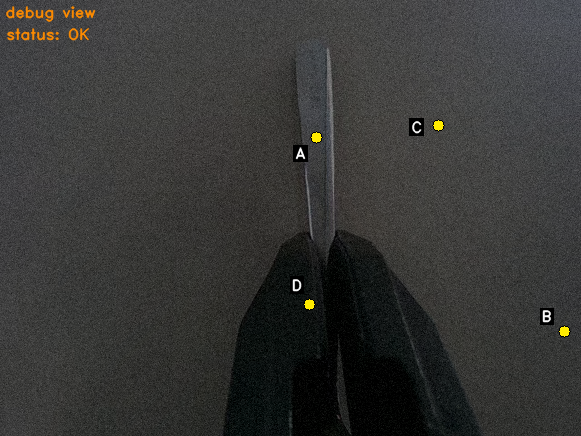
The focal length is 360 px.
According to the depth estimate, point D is 6.5 cm from the camera.
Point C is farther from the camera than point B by 2.5 cm.
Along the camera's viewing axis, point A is 11.3 cm out.
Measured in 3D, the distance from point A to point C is 3.8 cm.
